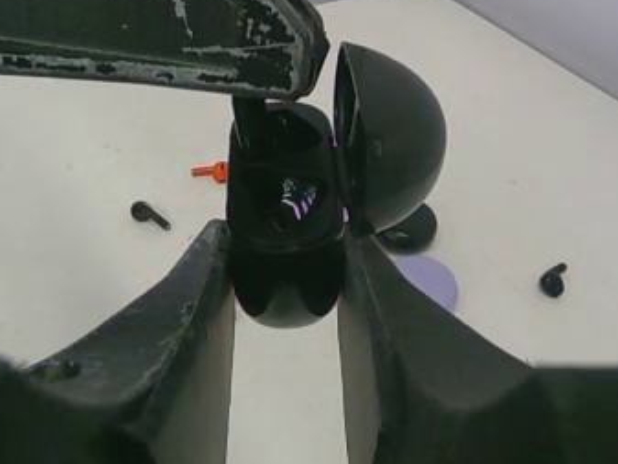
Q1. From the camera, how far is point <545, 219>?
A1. ~53.6 cm

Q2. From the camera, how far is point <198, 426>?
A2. ~8.8 cm

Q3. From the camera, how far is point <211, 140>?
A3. ~59.1 cm

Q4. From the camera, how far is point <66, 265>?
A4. ~48.0 cm

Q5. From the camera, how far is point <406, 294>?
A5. ~10.5 cm

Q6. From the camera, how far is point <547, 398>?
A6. ~4.0 cm

